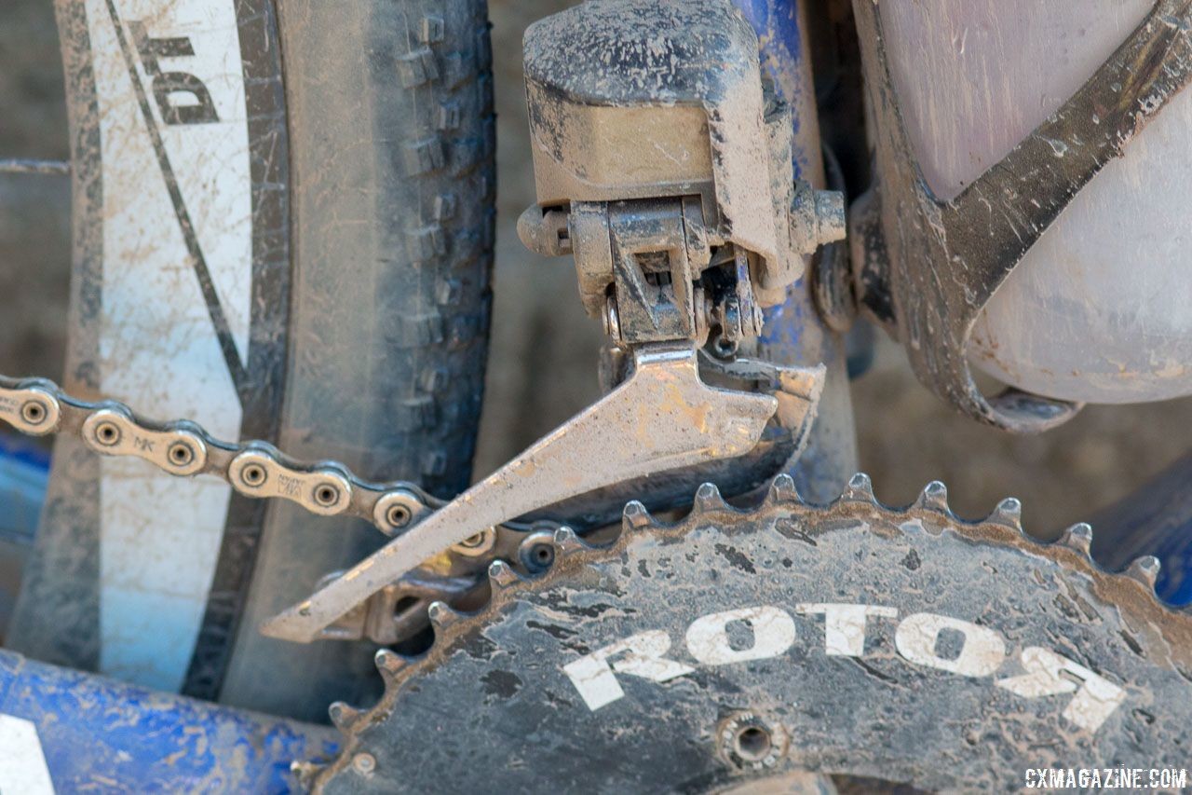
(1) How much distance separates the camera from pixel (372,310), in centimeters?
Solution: Pixel (372,310) sits about 35.8 cm away.
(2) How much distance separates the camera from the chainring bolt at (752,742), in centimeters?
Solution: The chainring bolt at (752,742) sits about 33.6 cm away.
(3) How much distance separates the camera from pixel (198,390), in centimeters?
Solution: Pixel (198,390) sits about 36.7 cm away.
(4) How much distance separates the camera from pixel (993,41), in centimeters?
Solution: Pixel (993,41) sits about 31.1 cm away.
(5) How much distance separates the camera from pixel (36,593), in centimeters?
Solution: Pixel (36,593) sits about 38.7 cm away.
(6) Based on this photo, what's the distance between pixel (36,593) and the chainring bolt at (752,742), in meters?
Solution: Around 0.149 m, point to point.
